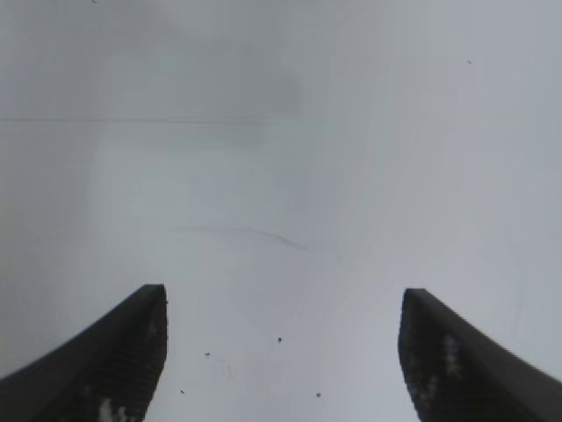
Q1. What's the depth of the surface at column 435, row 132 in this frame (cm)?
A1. Estimated at 28.2 centimetres.

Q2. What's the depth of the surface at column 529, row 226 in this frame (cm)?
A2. Estimated at 28.1 centimetres.

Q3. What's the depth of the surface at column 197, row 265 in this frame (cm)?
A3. Estimated at 29.0 centimetres.

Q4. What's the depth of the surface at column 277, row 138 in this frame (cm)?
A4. Estimated at 28.7 centimetres.

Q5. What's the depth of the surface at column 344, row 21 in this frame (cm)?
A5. Estimated at 28.4 centimetres.

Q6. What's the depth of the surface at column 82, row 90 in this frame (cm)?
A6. Estimated at 29.1 centimetres.

